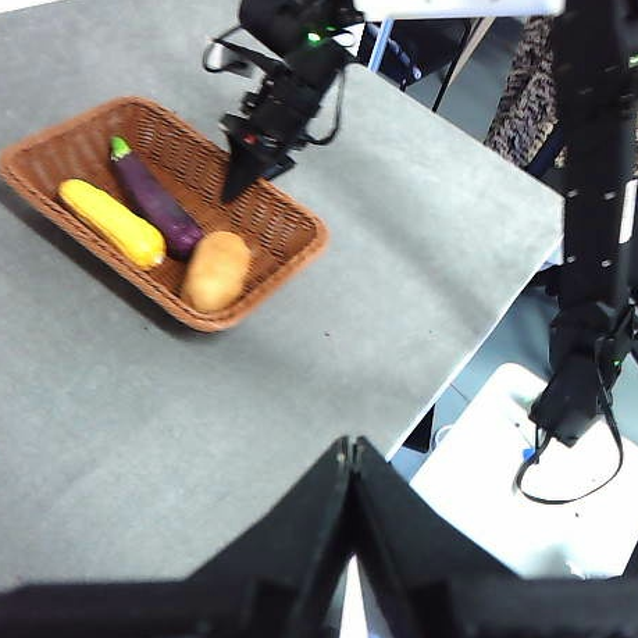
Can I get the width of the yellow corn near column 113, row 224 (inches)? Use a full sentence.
The real-world width of the yellow corn near column 113, row 224 is close to 1.5in.

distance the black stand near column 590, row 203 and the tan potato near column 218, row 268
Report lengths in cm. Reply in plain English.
Straight-line distance, the black stand near column 590, row 203 to the tan potato near column 218, row 268: 34.1cm.

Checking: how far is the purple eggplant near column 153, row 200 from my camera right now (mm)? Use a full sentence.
Along the camera's viewing axis, the purple eggplant near column 153, row 200 is 646mm out.

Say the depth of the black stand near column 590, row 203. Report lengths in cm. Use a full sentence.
The camera is separated from the black stand near column 590, row 203 by 52.9cm.

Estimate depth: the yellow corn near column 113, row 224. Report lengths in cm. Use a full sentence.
The camera sees the yellow corn near column 113, row 224 at a depth of 59.1cm.

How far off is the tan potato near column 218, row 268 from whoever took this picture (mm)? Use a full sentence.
The tan potato near column 218, row 268 appears at a camera distance of 611mm.

